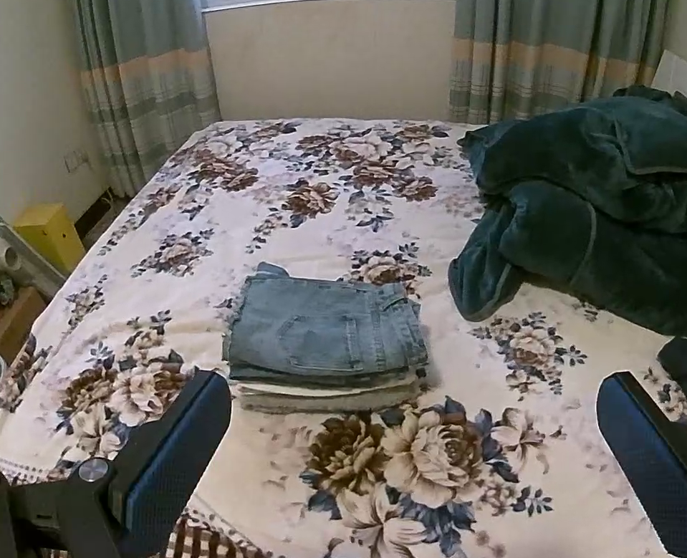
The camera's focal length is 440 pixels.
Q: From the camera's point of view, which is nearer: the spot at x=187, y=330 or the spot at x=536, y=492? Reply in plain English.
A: Of the spot at x=187, y=330 and the spot at x=536, y=492, the one in front from the camera's view is the spot at x=536, y=492.
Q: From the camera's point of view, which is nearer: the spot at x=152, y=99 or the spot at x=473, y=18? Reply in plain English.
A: Of the spot at x=152, y=99 and the spot at x=473, y=18, the one in front from the camera's view is the spot at x=473, y=18.
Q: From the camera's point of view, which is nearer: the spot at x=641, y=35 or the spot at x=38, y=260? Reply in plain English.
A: Of the spot at x=641, y=35 and the spot at x=38, y=260, the one in front from the camera's view is the spot at x=641, y=35.
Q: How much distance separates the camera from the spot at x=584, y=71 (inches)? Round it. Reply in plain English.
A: The depth at the spot at x=584, y=71 is 42 in.
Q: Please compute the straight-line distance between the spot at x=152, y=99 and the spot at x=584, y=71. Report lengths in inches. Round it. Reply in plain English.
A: The estimated distance from the spot at x=584, y=71 to the spot at x=152, y=99 is 58 in.
